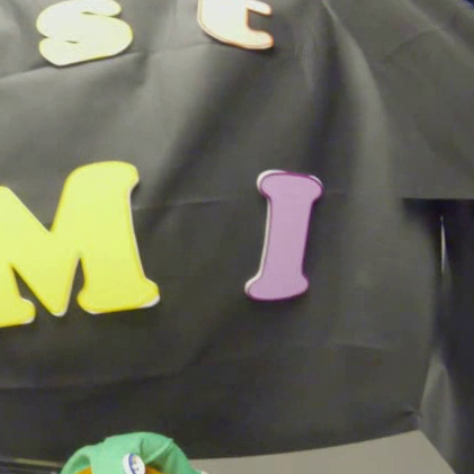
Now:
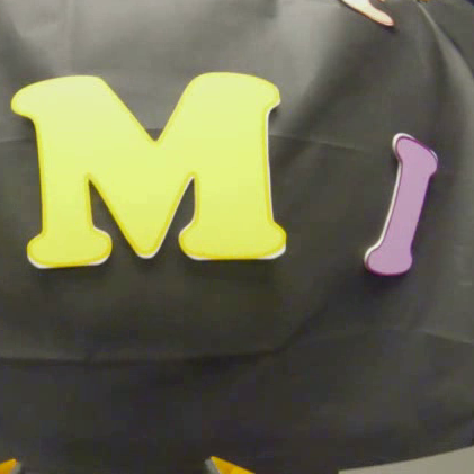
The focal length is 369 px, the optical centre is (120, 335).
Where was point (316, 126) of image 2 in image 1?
[177, 189]
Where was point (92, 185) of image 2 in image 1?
[14, 269]
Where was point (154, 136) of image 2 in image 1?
[49, 228]
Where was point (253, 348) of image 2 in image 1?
[160, 371]
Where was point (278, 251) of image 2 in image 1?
[153, 300]
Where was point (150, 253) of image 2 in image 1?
[61, 312]
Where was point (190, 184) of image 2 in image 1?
[79, 260]
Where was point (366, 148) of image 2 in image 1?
[229, 195]
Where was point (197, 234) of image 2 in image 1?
[90, 296]
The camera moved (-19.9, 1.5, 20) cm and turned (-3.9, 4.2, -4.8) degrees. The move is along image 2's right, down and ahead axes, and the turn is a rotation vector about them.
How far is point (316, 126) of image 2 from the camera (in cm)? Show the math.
Match in image 1: (177, 189)
Lens distortion: too large to triangulate
Depth ≈ 39.6 cm
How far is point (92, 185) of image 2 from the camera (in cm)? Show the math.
Match in image 1: (14, 269)
Lens distortion: too large to triangulate
Depth ≈ 45.1 cm
